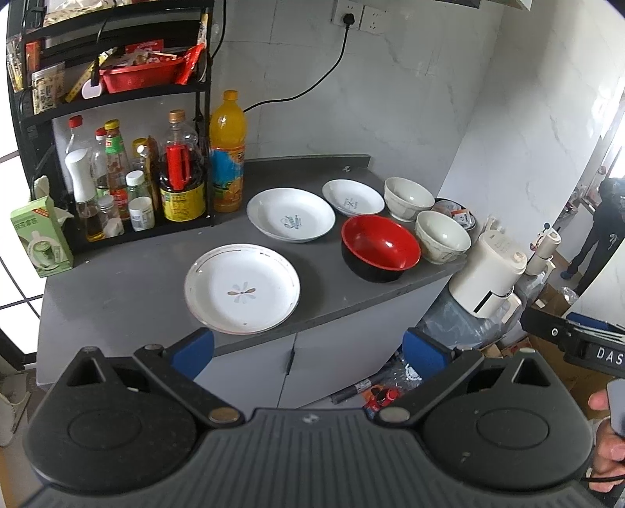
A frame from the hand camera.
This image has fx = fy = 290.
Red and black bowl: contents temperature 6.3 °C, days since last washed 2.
i need the depth for the spot at (203, 211)
I need it in millimetres.
601 mm
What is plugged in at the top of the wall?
A black power cord is plugged into a white wall socket.
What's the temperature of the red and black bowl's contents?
6.3 °C
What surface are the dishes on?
They are on a smooth, dark grey countertop.
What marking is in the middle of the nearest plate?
It has a small flower-like design in its center.
